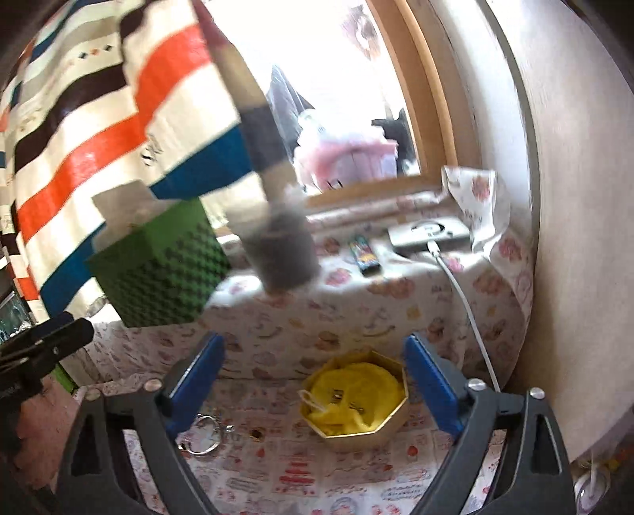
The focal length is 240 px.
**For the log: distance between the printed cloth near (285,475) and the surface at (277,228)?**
Roughly 0.268m

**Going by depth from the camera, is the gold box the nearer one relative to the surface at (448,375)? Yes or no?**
No

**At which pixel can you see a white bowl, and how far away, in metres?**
I don't see any white bowl in this image.

